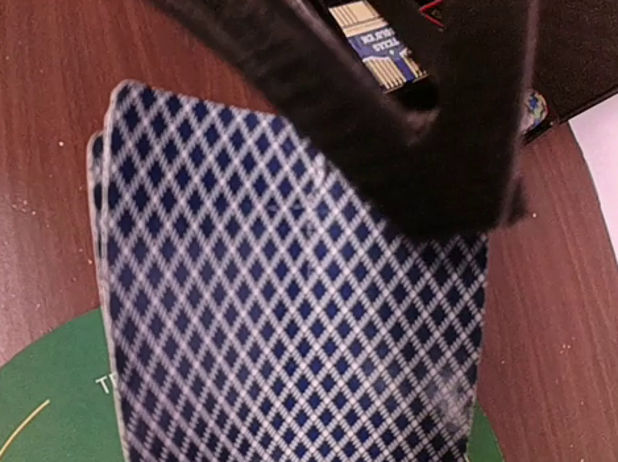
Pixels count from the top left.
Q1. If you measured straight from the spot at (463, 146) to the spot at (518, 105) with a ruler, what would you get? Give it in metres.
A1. Close to 0.008 metres.

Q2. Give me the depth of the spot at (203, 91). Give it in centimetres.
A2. Approximately 32.3 centimetres.

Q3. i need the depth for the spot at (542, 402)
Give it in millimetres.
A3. Looks like 373 millimetres.

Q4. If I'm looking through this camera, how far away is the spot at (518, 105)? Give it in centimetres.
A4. The depth is 4.5 centimetres.

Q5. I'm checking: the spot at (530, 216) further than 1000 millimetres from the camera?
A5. nope

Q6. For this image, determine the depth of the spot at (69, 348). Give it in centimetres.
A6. 25.2 centimetres, roughly.

